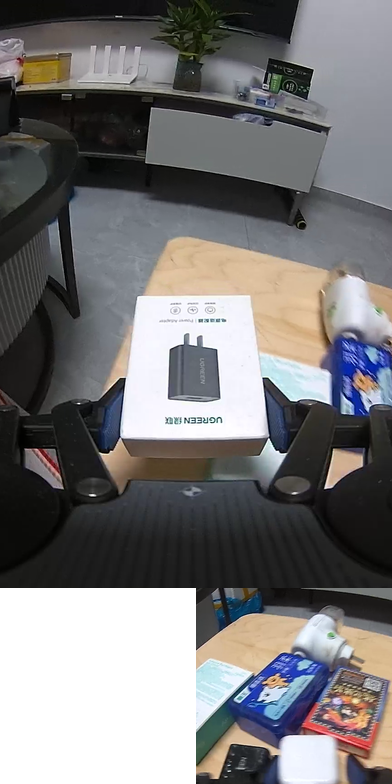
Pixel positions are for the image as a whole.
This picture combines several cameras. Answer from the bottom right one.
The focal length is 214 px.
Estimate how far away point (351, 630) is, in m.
0.31
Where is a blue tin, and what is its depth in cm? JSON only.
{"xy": [280, 697], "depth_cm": 16.8}
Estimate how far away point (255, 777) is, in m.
0.10
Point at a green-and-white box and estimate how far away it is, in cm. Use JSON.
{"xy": [200, 705], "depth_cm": 16.4}
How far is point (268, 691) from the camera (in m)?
0.17
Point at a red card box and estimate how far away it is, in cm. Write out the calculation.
Pixel: (349, 708)
Edge pixels: (322, 693), (379, 720)
Size in the image = √((379 - 322)² + (720 - 693)²) = 63 px
Physical size ≈ 5.5 cm
Distance = focal length · physical size / size in the image = 214 · 5.5 / 63 = 18.7 cm
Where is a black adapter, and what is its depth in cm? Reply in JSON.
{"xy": [244, 761], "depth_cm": 14.3}
